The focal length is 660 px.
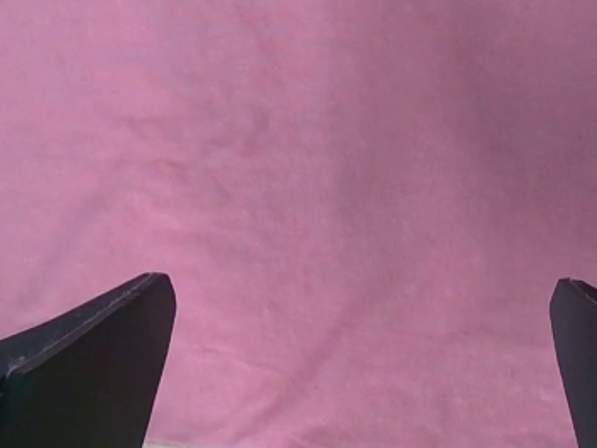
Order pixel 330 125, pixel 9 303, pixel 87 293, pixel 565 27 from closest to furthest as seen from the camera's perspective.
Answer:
pixel 565 27 < pixel 330 125 < pixel 87 293 < pixel 9 303

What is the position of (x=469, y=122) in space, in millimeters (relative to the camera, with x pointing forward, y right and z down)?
(213, 56, -33)

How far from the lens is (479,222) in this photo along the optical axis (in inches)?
8.63

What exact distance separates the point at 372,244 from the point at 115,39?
12.8 cm

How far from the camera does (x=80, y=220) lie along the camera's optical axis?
0.968 feet

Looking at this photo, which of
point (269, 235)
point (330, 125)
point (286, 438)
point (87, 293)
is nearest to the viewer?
point (330, 125)

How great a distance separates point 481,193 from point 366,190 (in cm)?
4.1

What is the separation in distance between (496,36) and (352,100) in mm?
53

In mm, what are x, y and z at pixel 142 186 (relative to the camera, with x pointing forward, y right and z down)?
(276, -62, -15)

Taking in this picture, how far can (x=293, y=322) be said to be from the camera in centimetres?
26.1

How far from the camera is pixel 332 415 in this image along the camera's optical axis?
26.5 cm

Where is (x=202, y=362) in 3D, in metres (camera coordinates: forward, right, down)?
(0.286, -0.040, 0.058)

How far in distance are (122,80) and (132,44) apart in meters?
0.015

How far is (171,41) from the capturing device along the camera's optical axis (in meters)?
0.254

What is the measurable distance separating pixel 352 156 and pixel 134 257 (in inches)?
4.32

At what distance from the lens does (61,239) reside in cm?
30.2

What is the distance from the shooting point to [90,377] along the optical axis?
4.42 inches

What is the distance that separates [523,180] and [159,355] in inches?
5.02

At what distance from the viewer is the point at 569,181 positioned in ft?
0.667

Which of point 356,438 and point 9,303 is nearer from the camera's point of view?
point 356,438

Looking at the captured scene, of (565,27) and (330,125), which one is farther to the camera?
(330,125)

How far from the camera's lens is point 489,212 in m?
0.217

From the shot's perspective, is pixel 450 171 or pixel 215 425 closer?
pixel 450 171
